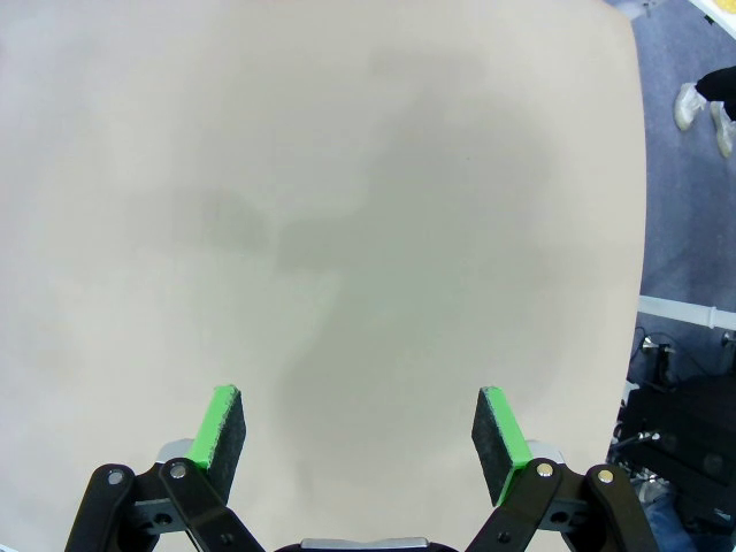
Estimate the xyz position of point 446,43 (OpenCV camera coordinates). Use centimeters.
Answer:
(5.8, -18.0, 27.3)

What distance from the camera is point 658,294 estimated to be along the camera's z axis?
1.35 m

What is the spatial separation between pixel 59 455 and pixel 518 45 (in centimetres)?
49.4

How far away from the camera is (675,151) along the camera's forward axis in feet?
4.35

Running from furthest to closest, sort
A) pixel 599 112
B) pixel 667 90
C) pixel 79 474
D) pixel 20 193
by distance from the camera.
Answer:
pixel 667 90, pixel 599 112, pixel 79 474, pixel 20 193

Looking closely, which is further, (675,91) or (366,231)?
(675,91)

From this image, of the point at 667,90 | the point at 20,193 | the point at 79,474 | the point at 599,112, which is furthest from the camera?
the point at 667,90

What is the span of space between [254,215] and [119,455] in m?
0.21

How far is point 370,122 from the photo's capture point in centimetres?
26.8

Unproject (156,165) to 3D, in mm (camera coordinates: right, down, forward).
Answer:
(-142, -79, 247)

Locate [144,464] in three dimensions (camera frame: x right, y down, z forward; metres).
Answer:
(-0.167, 0.134, 0.258)

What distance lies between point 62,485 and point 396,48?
43.2 cm

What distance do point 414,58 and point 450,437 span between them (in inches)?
11.09

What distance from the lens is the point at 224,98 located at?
0.825 feet

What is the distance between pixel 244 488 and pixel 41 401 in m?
0.17

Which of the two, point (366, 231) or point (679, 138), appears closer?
point (366, 231)

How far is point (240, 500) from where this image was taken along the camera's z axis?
273 mm

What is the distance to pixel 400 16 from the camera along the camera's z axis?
26.6 cm

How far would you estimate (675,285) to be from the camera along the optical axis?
4.496 feet

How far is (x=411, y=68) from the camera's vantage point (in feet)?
0.89

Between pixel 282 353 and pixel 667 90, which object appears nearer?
pixel 282 353

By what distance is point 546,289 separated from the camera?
30.1 cm

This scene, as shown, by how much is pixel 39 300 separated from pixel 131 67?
182mm
